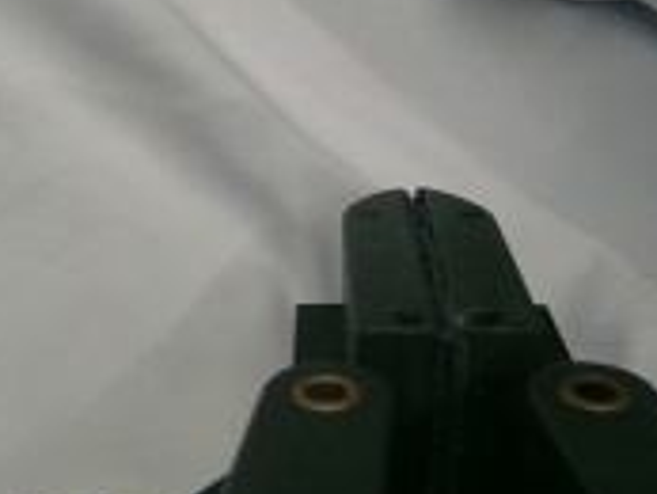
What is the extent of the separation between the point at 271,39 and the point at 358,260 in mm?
54

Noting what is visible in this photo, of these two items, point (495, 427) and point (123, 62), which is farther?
point (123, 62)

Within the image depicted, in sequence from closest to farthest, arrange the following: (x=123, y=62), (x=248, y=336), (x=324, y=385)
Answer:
(x=324, y=385)
(x=248, y=336)
(x=123, y=62)

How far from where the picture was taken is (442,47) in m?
0.137

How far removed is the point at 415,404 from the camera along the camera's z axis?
0.078 metres

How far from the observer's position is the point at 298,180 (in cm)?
10.7

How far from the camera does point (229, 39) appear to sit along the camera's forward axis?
0.417 ft

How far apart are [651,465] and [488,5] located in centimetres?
10.4

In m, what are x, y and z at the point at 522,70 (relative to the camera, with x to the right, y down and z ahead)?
(0.033, -0.031, 0.141)

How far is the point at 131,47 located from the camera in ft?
0.389

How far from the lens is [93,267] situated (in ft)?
0.326

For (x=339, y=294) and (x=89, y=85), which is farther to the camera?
(x=89, y=85)

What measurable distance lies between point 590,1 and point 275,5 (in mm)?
63

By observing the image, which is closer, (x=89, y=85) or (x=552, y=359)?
(x=552, y=359)

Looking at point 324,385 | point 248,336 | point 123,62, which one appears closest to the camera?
point 324,385

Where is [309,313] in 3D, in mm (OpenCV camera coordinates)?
(-2, 7, 88)

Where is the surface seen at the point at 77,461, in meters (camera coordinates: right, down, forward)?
(-0.027, 0.023, 0.091)

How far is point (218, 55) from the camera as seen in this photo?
122mm

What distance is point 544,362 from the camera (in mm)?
77

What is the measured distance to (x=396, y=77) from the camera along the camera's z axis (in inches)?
5.03

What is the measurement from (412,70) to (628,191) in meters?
0.038

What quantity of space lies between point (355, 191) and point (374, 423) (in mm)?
45
